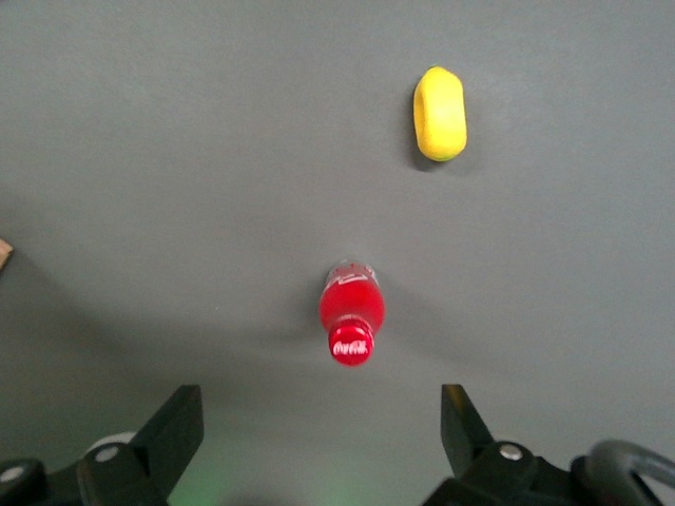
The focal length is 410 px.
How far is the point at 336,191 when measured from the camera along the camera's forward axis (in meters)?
0.418

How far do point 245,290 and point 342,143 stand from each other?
0.602 feet

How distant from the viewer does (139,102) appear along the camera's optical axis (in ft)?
1.327

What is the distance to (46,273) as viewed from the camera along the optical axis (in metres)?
0.429

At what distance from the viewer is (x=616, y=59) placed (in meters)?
0.400

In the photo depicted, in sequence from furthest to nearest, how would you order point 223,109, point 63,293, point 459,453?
point 63,293
point 223,109
point 459,453

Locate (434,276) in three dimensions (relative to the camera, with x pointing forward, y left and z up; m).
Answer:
(0.431, -0.097, -0.025)

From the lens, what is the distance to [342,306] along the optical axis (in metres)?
0.284

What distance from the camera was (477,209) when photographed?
42.1 cm

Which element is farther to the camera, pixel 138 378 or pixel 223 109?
pixel 138 378

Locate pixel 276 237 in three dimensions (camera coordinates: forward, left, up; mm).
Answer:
(424, 69, 16)

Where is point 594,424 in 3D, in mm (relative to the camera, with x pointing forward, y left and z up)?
(456, -285, -194)

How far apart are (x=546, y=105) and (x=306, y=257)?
0.289 m

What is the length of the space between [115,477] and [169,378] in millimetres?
391

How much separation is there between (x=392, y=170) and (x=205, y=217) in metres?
0.200

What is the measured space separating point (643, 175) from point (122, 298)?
1.847 ft

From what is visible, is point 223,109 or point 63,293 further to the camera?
point 63,293

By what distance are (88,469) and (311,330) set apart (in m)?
0.347

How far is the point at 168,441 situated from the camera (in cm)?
11.7

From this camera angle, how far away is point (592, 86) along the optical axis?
0.404 m

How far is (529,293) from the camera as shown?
0.434 meters

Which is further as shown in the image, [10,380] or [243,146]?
[10,380]

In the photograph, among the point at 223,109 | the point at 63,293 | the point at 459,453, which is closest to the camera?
the point at 459,453
